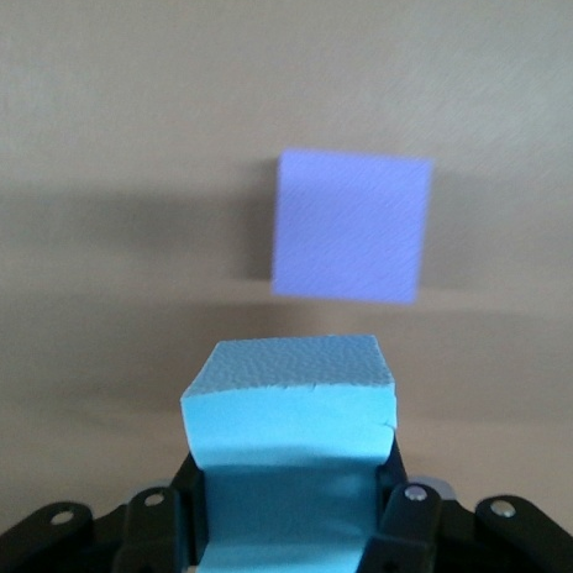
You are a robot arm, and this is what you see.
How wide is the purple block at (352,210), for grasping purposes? ~6.0 cm
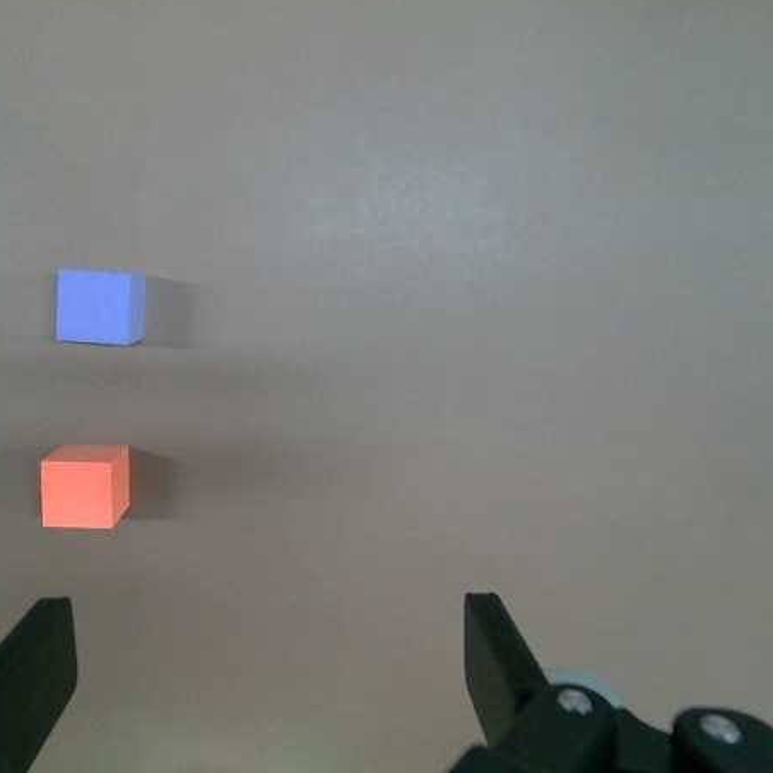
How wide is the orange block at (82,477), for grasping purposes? ~7.5 cm
